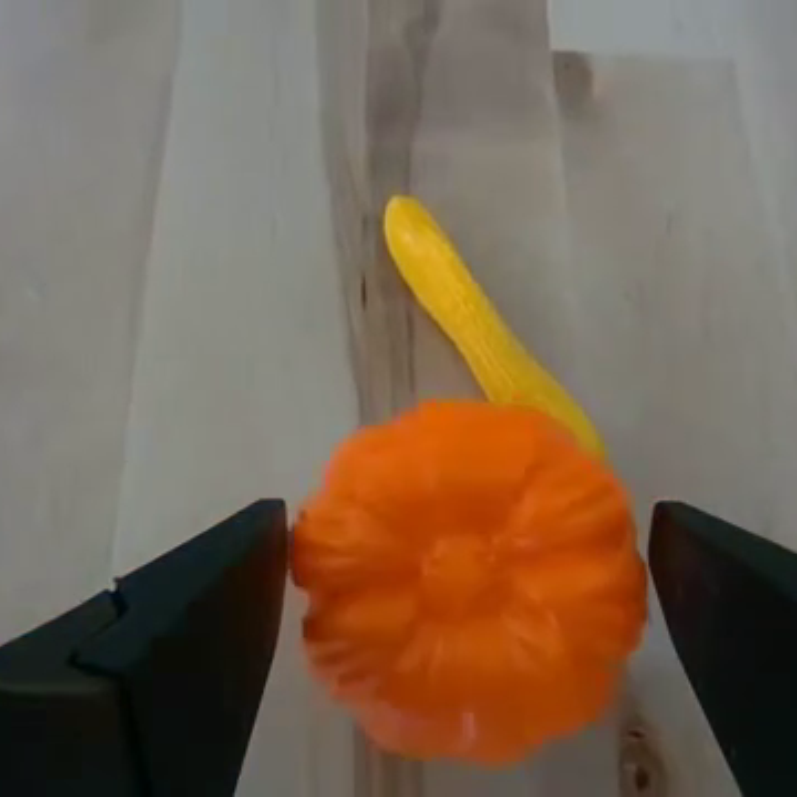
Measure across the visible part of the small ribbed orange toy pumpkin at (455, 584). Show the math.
Physical size ≈ 4.6 cm
Edges: (307, 608), (637, 555)
Size in pixels = √((637 − 307)² + (608 − 555)²) = 334 px
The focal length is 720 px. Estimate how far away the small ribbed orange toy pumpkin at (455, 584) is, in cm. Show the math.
Depth = focal length × physical size ÷ size in pixels = 720 × 4.6 ÷ 334 = 9.9 cm
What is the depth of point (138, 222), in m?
0.151
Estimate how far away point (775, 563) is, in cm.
8.2
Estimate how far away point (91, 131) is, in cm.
15.8
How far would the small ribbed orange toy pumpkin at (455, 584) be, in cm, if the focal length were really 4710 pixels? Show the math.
Depth = focal length × physical size ÷ size in pixels = 4710 × 4.6 ÷ 334 = 64.9 cm
